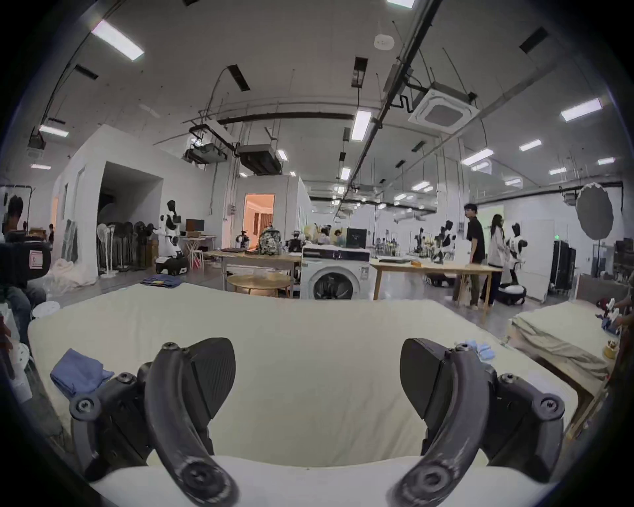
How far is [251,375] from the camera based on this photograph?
0.43 m

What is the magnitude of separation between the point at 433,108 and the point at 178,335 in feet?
13.14

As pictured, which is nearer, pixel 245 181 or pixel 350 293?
pixel 350 293

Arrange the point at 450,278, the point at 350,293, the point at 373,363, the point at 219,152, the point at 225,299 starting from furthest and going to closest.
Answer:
the point at 219,152 → the point at 450,278 → the point at 350,293 → the point at 225,299 → the point at 373,363

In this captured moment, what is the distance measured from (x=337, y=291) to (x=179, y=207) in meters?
5.41

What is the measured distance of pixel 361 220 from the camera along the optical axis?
8.33 meters

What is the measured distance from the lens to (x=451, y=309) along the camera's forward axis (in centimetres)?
236.0

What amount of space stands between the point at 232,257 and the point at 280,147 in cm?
819.9

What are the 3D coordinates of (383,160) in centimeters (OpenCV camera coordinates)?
(342.9, -479.5, 853.8)

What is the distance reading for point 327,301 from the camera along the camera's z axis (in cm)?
109.8

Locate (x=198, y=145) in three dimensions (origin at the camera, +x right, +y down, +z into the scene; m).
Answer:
(-3.718, -3.382, 4.482)

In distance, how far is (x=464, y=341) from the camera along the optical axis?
22.13 inches

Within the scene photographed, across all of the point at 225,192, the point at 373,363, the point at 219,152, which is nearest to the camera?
the point at 373,363

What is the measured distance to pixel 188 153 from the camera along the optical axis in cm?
452.7

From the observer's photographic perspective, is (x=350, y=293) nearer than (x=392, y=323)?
No

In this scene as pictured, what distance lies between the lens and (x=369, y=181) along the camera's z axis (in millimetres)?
8876

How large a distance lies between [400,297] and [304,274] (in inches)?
93.09

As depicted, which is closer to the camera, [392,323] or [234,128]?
[392,323]

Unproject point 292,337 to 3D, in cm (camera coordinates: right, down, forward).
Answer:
(-9.4, 31.9, 66.6)

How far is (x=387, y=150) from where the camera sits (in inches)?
292.62

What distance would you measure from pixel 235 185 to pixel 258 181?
855mm

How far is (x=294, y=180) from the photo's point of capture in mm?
6478

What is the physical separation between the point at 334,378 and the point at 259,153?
5.86 meters
